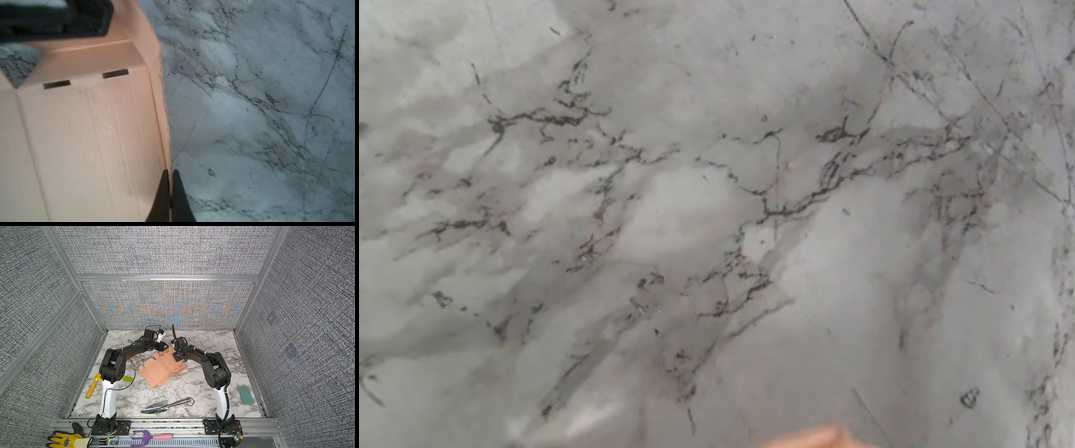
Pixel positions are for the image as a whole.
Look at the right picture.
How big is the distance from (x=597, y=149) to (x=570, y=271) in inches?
1.42

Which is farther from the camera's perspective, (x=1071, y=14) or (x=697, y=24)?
(x=1071, y=14)

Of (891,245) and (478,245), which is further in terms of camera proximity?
(891,245)

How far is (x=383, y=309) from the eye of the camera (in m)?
0.143

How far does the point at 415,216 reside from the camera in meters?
0.153

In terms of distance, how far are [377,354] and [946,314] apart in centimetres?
17.6

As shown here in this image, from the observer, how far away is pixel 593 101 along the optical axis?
0.186 metres

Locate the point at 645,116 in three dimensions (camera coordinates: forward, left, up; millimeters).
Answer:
(193, 23, 32)

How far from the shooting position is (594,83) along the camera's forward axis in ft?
0.619

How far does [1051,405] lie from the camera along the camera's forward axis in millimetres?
225

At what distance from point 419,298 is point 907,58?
0.650 feet

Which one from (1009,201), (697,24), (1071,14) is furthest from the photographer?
(1071,14)

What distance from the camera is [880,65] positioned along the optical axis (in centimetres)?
24.5

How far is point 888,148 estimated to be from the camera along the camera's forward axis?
232 mm

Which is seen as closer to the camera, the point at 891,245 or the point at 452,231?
the point at 452,231

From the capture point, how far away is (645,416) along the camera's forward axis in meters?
0.163

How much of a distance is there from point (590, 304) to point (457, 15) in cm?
9.0

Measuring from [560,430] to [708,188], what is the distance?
0.081 metres

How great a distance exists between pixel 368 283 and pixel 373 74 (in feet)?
0.182

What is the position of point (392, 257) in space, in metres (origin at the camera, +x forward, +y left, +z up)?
(0.147, 0.082, -0.008)

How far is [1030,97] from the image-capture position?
10.91 inches

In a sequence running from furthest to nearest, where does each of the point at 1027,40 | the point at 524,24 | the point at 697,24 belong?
the point at 1027,40 → the point at 697,24 → the point at 524,24

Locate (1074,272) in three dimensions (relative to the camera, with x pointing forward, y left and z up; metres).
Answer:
(0.253, -0.134, -0.017)
